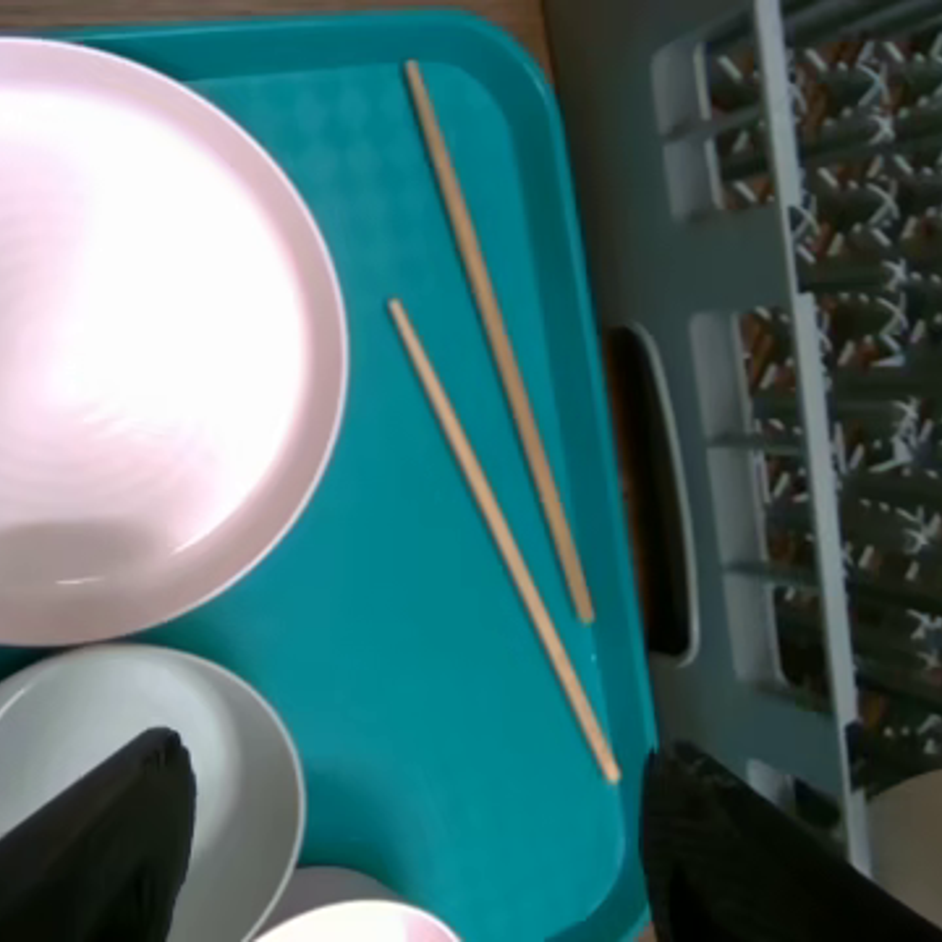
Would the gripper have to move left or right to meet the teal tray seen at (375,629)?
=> Should be left.
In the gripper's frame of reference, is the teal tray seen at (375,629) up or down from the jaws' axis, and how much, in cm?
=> It's 13.2 centimeters down in the gripper's frame.
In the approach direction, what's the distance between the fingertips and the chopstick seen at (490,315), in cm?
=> It's 26.5 centimeters.
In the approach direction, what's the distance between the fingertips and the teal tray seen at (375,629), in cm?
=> 20.5 centimeters ahead.
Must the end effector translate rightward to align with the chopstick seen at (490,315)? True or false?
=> True.
